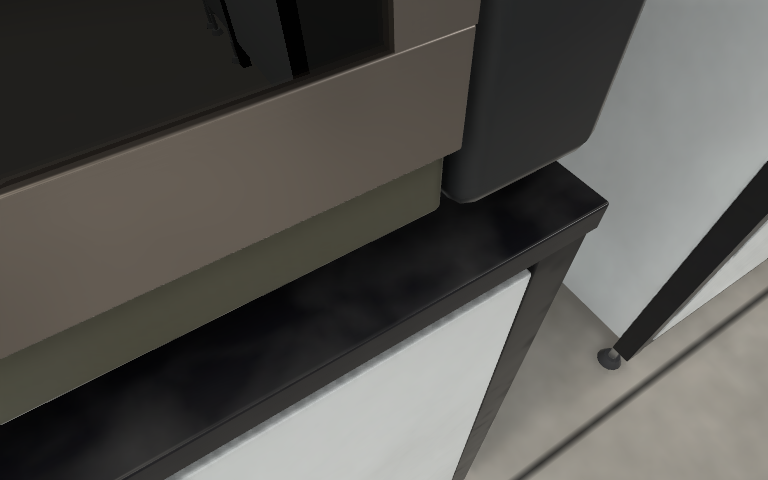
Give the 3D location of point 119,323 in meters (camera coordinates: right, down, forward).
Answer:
(-0.086, 0.027, 0.147)

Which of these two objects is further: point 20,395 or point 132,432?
point 132,432

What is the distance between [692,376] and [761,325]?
0.817 feet

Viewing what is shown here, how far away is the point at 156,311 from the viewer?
0.498 ft

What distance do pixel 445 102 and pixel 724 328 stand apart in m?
1.283

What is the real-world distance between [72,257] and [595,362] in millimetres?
1147

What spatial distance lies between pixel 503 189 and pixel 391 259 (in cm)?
7.7

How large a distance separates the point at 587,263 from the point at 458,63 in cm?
91.0

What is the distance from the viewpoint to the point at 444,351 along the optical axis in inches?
10.60

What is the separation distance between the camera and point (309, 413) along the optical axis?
0.735 ft

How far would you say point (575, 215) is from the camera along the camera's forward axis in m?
0.237

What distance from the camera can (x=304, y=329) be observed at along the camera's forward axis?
20.2 cm

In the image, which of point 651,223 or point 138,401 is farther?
point 651,223

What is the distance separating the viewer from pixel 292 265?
17.3 centimetres

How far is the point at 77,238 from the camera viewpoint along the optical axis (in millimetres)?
105

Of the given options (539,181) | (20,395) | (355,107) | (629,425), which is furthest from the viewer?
(629,425)

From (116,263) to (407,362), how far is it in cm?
16.8

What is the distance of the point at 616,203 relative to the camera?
80.3cm

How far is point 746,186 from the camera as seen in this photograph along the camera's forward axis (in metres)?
0.597

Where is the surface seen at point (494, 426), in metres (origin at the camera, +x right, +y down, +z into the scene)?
(0.240, 0.406, 0.982)

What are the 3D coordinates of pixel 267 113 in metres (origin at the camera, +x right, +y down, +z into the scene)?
(-0.028, -0.031, 0.109)

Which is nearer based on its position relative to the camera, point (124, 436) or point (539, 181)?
point (124, 436)

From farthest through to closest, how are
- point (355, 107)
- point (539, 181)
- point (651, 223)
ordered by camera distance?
point (651, 223) → point (539, 181) → point (355, 107)
